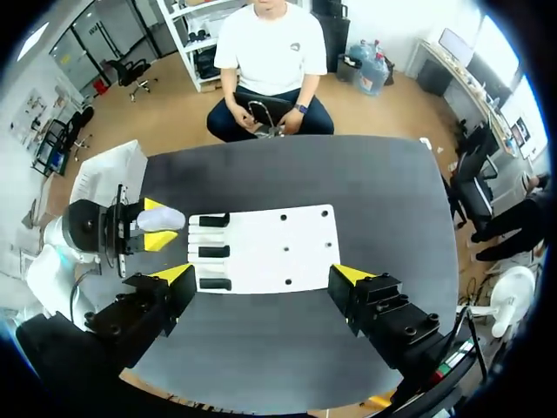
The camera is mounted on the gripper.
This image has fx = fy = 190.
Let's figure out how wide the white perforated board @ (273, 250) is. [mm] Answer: Close to 160 mm.
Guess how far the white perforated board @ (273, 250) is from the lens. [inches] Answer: About 13.2 in.
